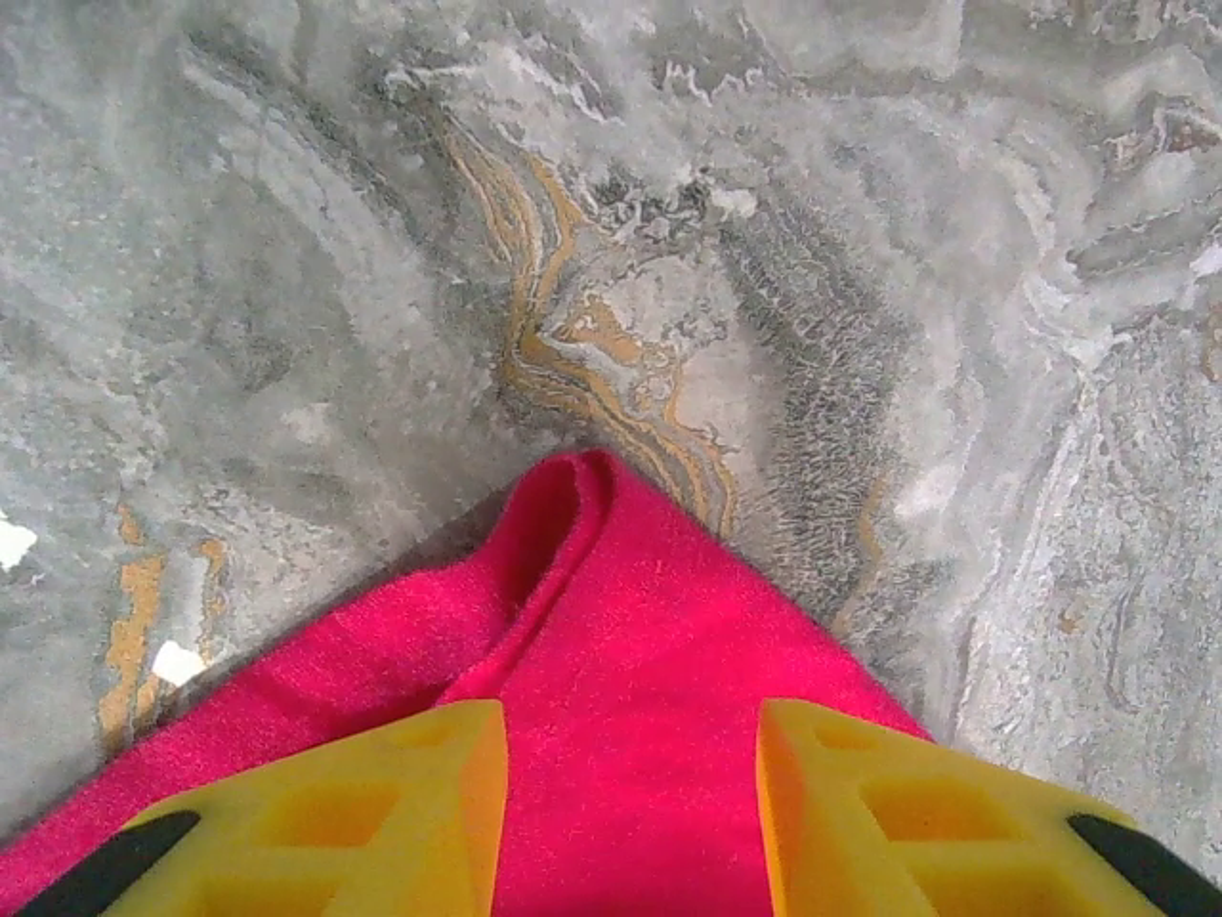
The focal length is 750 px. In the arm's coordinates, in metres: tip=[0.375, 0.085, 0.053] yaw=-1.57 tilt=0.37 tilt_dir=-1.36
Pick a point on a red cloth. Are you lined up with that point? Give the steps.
Red cloth: pixel (631, 644)
Where the gripper would land: (556, 603)
Offset right in the image ≈ 0.013 m
Offset up in the image ≈ -0.011 m
Image right, in the arm's axes = (cos(yaw), sin(yaw)) = (cos(-1.57), sin(-1.57)) = (0.001, -1.000)
Image up, in the arm's axes = (-sin(yaw), cos(yaw)) = (1.000, 0.001)
Move = offset right · image right + offset up · image up = 0.013 · (0.001, -1.000) + (-0.011) · (1.000, 0.001) = (-0.011, -0.013) m
New position = tip + move = (0.375, 0.085) + (-0.011, -0.013) = (0.364, 0.072) m
Length of the move = √((-0.011)² + (-0.013)²) = 0.017 m
Lined up (within 0.02 m)? 0.017 < 0.02, so yes
